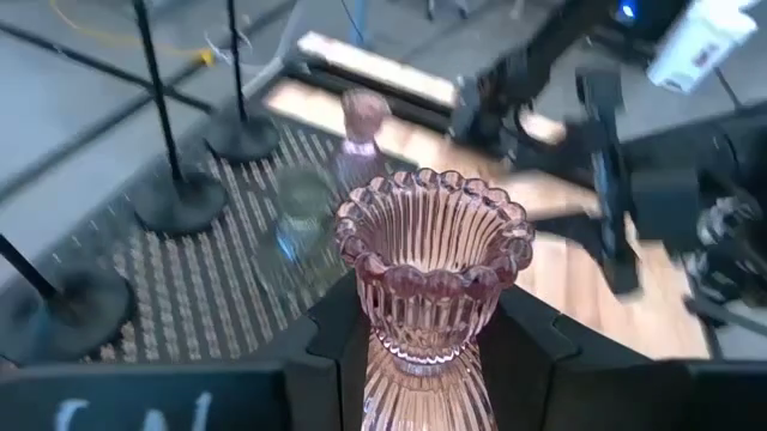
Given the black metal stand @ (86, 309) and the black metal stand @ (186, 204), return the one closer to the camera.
The black metal stand @ (86, 309).
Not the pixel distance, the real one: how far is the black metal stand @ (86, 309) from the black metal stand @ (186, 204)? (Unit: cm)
About 9.6cm.
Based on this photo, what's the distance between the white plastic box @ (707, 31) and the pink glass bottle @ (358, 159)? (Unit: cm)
About 361.5cm.
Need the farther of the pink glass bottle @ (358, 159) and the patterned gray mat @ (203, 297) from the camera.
The pink glass bottle.
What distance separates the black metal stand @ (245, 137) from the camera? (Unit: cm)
About 35.4cm.
